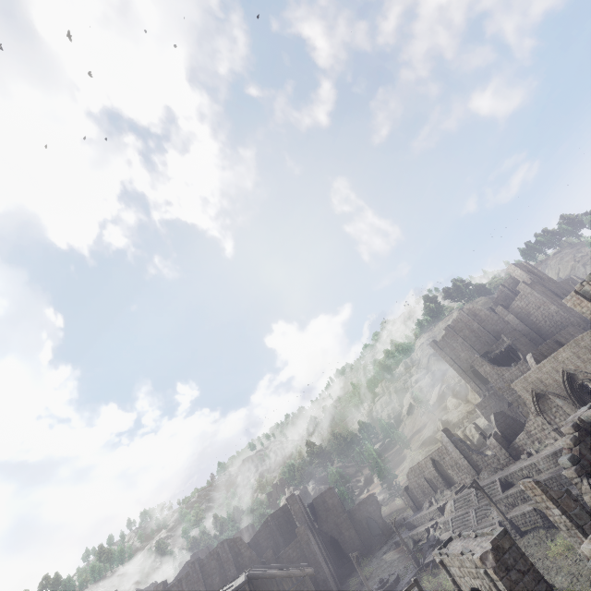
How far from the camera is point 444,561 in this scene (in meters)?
18.4

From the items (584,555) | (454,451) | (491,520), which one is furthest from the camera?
(454,451)

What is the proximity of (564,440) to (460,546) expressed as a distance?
905 cm

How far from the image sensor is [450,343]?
5769 cm

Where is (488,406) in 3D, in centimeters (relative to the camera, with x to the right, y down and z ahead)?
(3260, 1884, 5003)

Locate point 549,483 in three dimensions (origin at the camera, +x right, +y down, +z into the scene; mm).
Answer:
(21967, 16226, 25516)

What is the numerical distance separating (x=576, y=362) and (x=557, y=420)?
23.4ft

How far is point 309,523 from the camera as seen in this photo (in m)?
44.1

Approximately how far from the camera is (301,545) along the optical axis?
38.8 m

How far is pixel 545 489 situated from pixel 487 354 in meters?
36.6

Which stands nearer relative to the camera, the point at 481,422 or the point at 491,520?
the point at 491,520

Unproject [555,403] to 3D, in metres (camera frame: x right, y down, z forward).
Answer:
(25.46, 10.54, 28.94)

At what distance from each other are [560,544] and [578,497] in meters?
3.69

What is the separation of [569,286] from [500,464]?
36.4 meters

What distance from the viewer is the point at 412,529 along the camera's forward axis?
138ft

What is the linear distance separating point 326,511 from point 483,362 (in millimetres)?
36364

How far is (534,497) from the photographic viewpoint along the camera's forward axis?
16.2 metres

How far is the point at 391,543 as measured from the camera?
4500 cm

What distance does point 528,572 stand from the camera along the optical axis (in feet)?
48.2

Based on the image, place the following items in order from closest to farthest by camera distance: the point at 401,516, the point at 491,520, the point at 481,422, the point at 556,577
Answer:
the point at 556,577
the point at 491,520
the point at 401,516
the point at 481,422

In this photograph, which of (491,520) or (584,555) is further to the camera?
(491,520)

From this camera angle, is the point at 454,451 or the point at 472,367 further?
the point at 472,367

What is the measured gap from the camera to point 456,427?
238 ft
